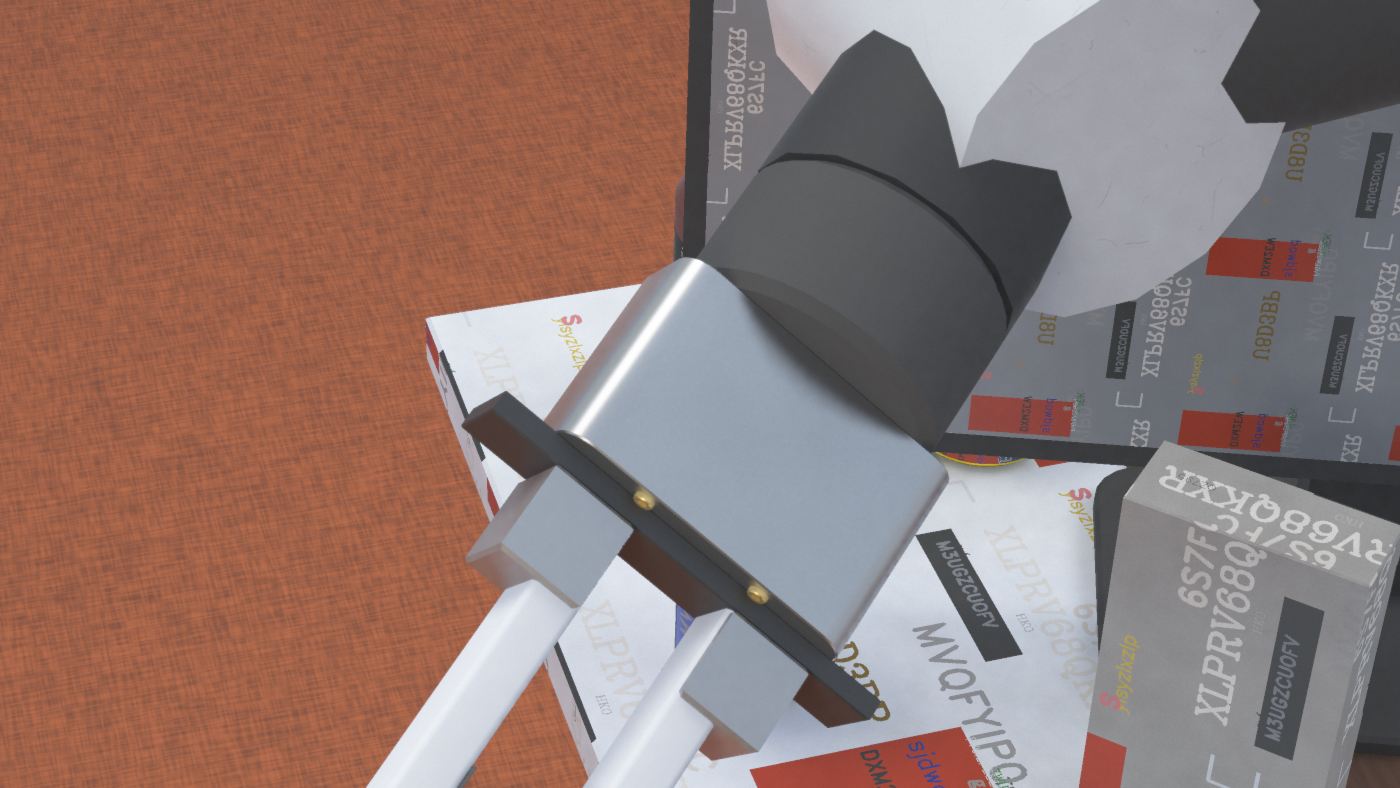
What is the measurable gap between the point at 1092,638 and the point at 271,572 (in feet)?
4.930

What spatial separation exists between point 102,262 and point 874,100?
2.429 meters

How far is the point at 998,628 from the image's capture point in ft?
4.110

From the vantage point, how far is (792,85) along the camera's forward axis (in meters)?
1.114

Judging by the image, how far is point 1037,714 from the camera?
1212mm

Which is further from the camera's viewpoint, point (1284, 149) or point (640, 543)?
point (1284, 149)

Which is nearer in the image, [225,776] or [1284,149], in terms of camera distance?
[1284,149]

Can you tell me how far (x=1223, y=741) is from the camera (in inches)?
43.13

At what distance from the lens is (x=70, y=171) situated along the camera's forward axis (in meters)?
3.147

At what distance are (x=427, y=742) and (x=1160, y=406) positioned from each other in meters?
0.632

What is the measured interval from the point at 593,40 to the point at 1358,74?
107.72 inches

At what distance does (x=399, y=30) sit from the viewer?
339.8 cm

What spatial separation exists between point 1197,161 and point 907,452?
10.6 centimetres

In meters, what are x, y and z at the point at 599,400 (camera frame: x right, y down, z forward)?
(-0.022, 0.001, 0.643)

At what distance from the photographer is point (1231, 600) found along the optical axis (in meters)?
1.056

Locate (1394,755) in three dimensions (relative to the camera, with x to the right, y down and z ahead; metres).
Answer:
(0.286, 0.149, 1.193)

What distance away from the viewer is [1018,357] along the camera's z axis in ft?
3.886

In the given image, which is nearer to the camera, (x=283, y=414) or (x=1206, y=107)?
(x=1206, y=107)

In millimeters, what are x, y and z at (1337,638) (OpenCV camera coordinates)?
(229, 88, 1040)

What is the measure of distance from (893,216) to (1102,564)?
2.077 ft

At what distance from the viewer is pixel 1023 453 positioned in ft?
3.988

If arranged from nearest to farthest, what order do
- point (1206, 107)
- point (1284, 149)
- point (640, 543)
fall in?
point (640, 543) → point (1206, 107) → point (1284, 149)

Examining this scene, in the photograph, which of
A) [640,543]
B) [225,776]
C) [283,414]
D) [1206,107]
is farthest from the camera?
[283,414]
